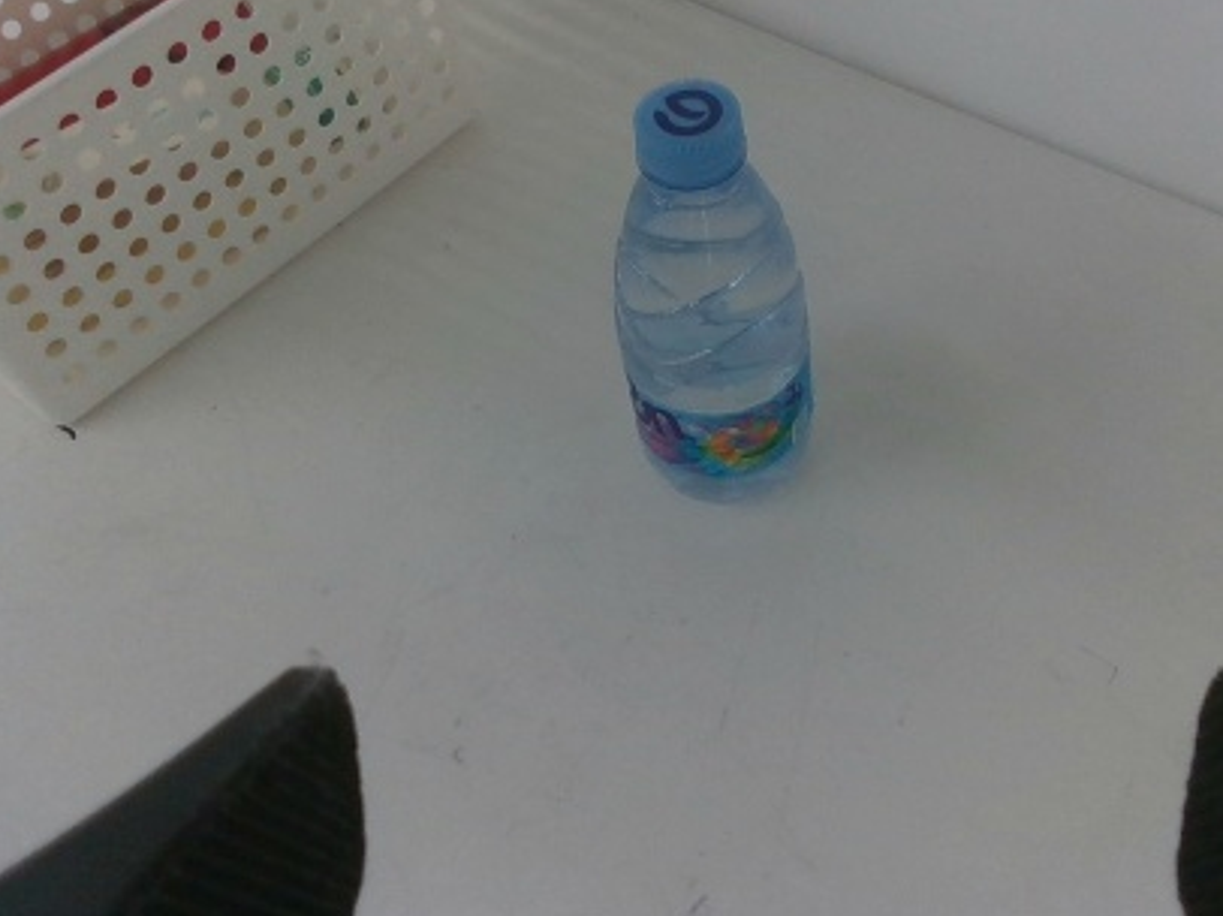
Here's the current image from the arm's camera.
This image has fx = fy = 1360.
Exceeds 3.5 cm in width: the bottle? Return a boolean.
true
I'm trying to figure out if the dustbin or the bottle is closer to the camera. Which?
the bottle
How far off is the bottle seen at (x=718, y=305) from the dustbin seen at (x=191, y=200)?
23 cm
